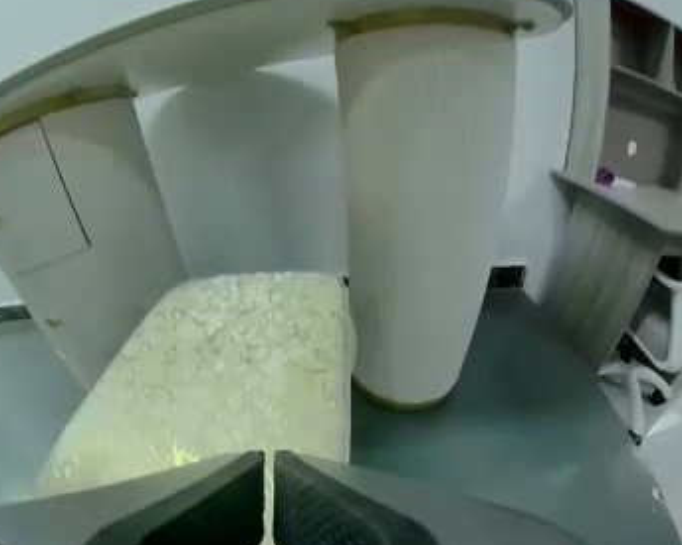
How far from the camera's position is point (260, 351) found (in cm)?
26.9

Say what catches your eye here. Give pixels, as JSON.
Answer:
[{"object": "stool", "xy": [213, 359]}]

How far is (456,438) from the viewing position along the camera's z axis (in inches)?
24.41

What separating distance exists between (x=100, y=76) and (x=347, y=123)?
377 millimetres

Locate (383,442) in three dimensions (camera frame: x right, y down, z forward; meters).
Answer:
(0.107, 0.372, 0.608)

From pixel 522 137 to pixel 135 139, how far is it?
1006 mm

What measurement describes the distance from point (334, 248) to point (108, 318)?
69.5cm

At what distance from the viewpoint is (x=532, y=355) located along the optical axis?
825 mm

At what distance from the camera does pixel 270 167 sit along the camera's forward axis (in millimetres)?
844

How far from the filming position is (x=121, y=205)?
1.510ft

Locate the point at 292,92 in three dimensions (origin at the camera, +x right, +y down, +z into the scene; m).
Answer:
(-0.112, -0.485, 0.748)

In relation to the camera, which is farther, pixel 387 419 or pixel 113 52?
pixel 387 419

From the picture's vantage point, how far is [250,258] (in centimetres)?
98.5

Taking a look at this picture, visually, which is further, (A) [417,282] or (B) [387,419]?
(B) [387,419]

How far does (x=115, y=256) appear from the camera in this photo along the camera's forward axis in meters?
0.461

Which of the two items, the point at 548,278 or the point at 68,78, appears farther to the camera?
the point at 548,278

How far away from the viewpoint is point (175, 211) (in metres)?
0.876

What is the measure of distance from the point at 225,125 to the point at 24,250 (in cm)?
60.8
